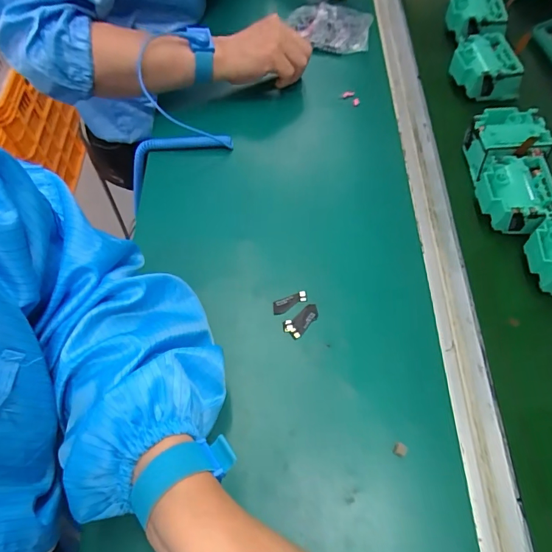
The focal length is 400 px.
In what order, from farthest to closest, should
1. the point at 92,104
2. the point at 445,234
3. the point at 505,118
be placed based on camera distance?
the point at 92,104 → the point at 505,118 → the point at 445,234

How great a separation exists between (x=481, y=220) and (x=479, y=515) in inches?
12.12

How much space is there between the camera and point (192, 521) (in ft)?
0.608

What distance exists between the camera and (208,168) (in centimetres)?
51.3

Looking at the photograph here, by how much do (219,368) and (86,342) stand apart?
0.091 meters

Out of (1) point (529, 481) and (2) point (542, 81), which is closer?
(1) point (529, 481)

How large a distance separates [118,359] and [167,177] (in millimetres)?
323

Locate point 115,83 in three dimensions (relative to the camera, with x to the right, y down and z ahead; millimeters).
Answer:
(-180, -206, 461)

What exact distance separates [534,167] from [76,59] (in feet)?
1.618

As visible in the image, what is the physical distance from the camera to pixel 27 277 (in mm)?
222

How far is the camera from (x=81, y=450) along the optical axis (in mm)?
209

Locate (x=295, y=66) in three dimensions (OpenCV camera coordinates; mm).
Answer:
(19, -246, 523)

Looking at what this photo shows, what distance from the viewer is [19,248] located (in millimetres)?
212

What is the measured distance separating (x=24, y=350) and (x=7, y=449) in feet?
0.197

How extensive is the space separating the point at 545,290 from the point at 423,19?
511 mm

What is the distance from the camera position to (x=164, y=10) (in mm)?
603

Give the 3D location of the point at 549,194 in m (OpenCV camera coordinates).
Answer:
(0.274, -0.076, 0.435)

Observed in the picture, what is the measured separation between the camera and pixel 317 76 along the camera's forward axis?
0.595 m

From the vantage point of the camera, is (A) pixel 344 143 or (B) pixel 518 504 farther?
(A) pixel 344 143

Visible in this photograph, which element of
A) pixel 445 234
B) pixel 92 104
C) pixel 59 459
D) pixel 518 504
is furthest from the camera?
pixel 92 104

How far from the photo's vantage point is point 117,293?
0.903 ft

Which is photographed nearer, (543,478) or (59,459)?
(59,459)

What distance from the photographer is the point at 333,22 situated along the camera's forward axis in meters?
0.629
